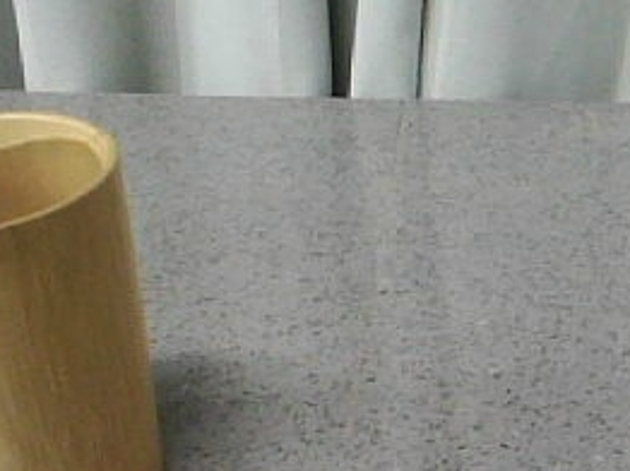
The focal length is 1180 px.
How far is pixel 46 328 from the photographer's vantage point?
34.4 centimetres

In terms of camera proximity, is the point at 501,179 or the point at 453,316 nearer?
the point at 453,316

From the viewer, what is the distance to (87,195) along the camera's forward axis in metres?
0.34

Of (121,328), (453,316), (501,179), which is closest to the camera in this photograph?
(121,328)

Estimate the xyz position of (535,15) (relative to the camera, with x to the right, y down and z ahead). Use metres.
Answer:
(0.126, -0.126, 0.681)

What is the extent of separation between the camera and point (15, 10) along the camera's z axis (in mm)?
757

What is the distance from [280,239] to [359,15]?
0.18 m

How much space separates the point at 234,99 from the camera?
70.8 centimetres

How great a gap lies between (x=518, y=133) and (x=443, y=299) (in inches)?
6.74

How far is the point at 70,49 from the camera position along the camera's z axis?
2.371 feet

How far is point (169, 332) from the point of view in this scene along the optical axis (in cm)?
50.3

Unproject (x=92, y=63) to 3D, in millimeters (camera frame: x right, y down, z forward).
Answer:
(-135, -104, 730)

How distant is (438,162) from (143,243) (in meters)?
0.16

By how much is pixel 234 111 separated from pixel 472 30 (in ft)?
0.47

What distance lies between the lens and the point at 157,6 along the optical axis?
0.73m

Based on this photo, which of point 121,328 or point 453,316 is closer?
point 121,328

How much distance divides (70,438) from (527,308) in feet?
0.73

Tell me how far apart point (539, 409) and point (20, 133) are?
0.705 feet

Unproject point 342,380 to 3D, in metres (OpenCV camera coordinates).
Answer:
(0.011, 0.058, 0.470)

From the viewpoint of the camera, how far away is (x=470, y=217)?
57.7cm

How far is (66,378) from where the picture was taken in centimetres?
35.5

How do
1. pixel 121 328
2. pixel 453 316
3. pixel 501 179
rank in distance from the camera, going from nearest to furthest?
pixel 121 328 < pixel 453 316 < pixel 501 179
